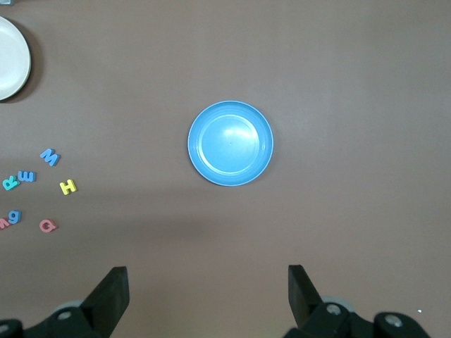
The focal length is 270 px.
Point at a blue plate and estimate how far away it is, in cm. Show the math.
Pixel: (230, 142)
Endpoints: (187, 143), (273, 143)
Span in pixels = 273 - 187 = 86 px
Real span ≈ 19.8 cm
Depth = focal length * real span / span in pixels = 270 * 19.8 / 86 = 62.2 cm
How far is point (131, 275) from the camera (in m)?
0.69
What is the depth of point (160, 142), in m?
0.66
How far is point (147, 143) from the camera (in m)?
0.66
